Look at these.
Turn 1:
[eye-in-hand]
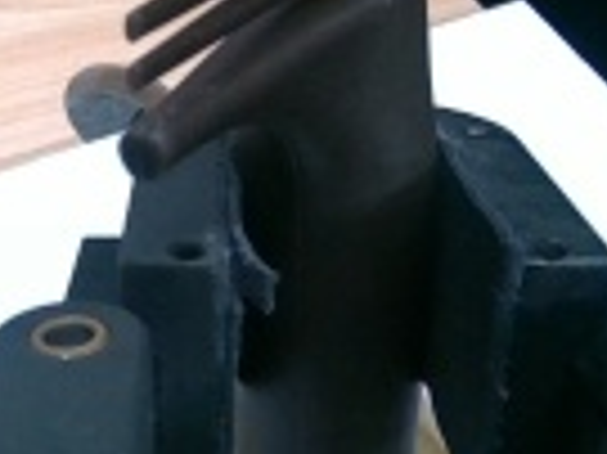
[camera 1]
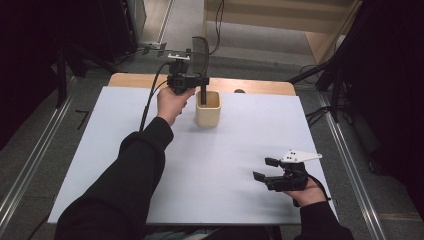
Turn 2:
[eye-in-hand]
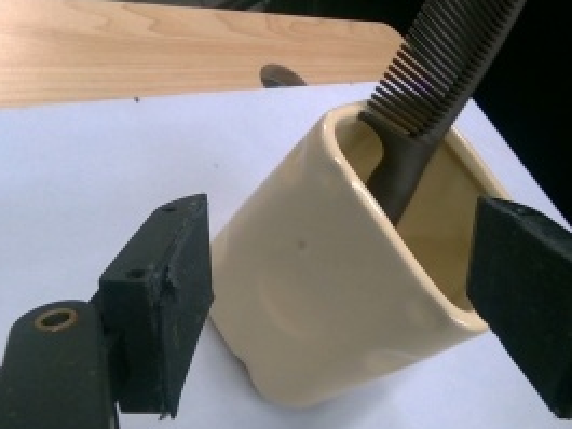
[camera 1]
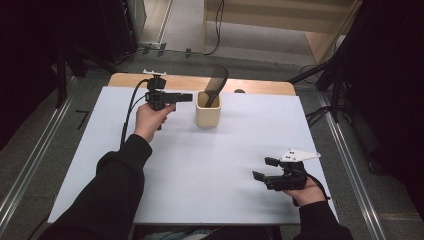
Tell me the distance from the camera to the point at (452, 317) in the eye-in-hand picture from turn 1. 0.093 m.
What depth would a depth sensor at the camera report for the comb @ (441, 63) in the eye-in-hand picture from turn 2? 0.160 m.
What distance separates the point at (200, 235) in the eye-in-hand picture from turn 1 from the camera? 0.082 m.
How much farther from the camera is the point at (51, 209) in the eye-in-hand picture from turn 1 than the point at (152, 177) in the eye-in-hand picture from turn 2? 0.054 m.
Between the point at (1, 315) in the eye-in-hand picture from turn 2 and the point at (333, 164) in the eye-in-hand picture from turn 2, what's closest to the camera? The point at (333, 164) in the eye-in-hand picture from turn 2.
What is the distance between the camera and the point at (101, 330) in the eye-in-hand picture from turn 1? 0.074 m.
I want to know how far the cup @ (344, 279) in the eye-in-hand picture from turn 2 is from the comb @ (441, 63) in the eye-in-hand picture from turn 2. 0.081 m.
